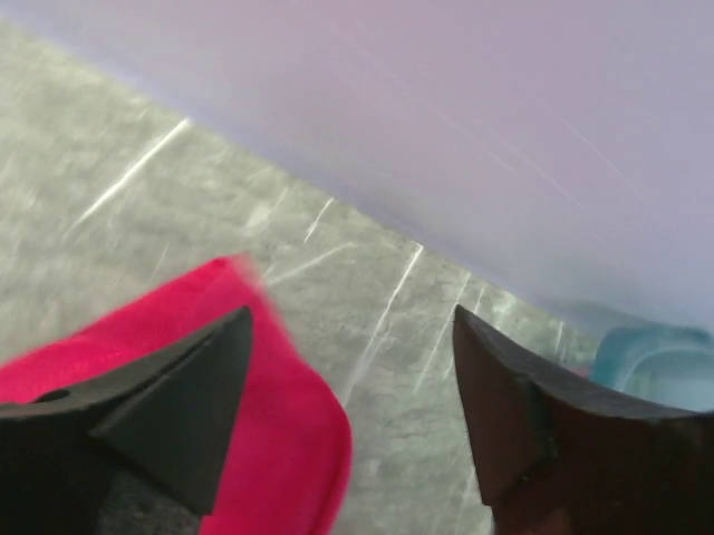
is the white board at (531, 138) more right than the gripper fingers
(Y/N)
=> Y
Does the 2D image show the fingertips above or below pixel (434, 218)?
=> below
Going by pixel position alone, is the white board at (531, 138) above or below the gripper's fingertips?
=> above
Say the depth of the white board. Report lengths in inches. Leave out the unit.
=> 6.8
